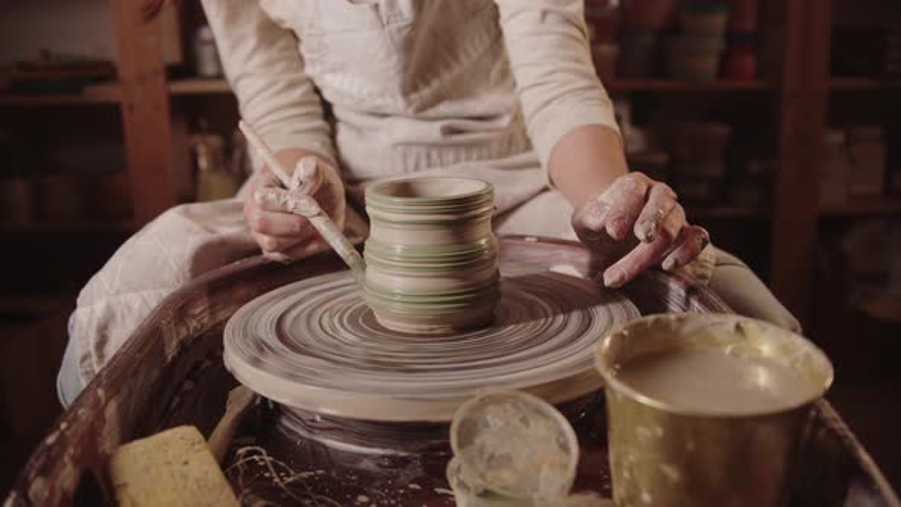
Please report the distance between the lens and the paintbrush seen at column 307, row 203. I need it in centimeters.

112.9 centimeters or so.

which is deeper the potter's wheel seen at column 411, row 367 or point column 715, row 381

I think the potter's wheel seen at column 411, row 367.

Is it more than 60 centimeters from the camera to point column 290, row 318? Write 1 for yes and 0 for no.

1

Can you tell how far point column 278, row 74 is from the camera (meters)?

1.572 meters from the camera.

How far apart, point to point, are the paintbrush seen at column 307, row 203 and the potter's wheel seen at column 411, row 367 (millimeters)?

Somewhere around 205 millimeters.

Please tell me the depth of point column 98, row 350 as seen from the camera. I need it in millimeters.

Estimated at 1203 millimeters.

